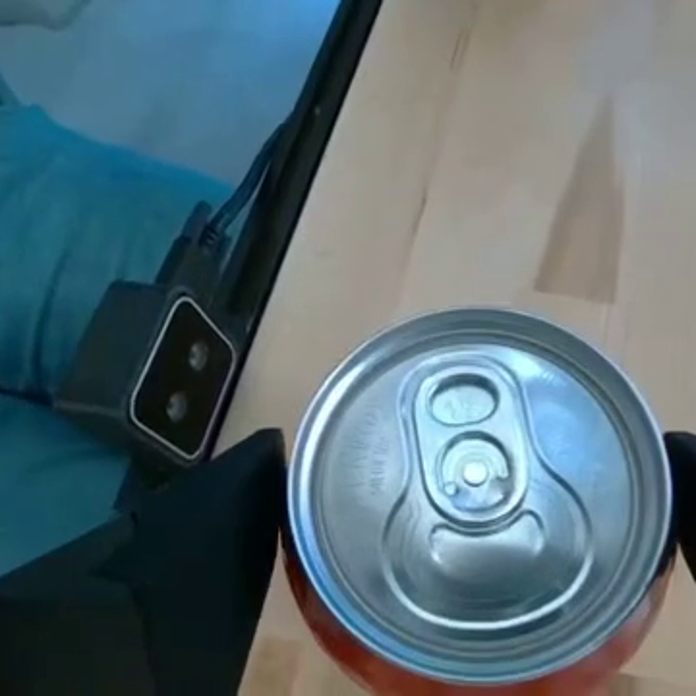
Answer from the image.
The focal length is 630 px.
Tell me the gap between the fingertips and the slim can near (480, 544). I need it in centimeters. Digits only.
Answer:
2.3
